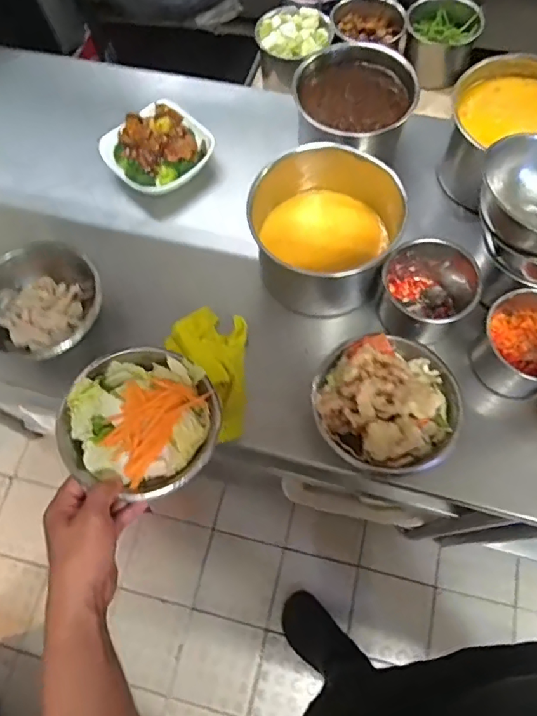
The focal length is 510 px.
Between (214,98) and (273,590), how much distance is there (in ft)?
3.88

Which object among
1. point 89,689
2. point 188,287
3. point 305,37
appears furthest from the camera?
point 305,37

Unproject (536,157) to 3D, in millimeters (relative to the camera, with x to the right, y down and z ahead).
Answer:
(309, -231, 583)

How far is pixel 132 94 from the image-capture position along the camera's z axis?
2.888 feet

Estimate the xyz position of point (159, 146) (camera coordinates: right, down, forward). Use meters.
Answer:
(-0.162, -0.312, 0.748)

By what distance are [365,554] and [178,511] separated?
1.736 ft

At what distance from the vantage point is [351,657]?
1.27 meters

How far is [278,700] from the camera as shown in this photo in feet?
4.20

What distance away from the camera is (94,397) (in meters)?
0.53

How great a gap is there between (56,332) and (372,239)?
448 mm

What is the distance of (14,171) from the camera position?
831mm

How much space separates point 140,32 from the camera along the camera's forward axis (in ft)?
6.01

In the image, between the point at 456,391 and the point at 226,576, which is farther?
the point at 226,576

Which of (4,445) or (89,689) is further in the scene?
(4,445)

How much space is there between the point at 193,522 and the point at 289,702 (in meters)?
0.51

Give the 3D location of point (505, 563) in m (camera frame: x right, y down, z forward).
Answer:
(0.609, 0.529, 1.300)

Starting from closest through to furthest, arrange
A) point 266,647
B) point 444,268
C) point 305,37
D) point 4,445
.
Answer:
point 444,268, point 305,37, point 266,647, point 4,445

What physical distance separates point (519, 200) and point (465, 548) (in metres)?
1.02

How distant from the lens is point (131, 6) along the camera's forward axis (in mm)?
1256

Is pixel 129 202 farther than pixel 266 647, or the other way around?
pixel 266 647

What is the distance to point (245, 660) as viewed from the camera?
1.31m

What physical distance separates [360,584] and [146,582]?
1.876ft

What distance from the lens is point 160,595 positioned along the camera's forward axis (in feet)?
4.45
